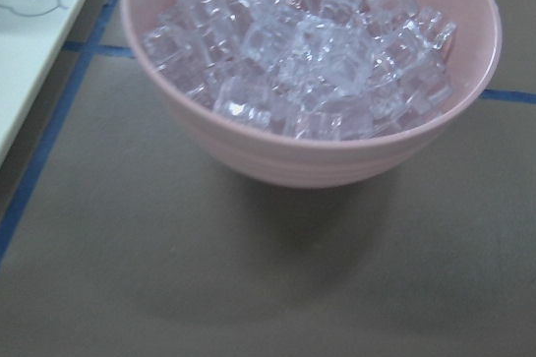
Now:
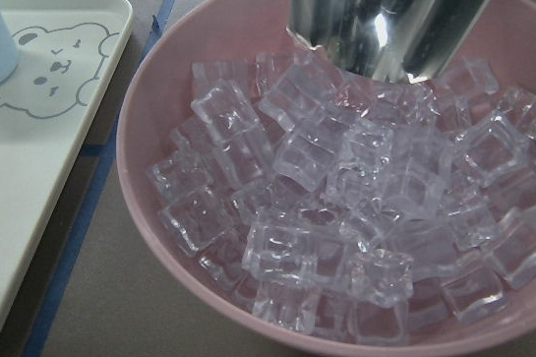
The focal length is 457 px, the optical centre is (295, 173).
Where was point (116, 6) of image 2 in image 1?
out of view
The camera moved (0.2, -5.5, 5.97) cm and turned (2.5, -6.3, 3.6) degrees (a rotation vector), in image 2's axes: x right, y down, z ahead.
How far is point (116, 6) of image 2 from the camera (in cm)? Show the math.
Match in image 1: out of view, so can't triangulate
Estimated depth: about 37.5 cm
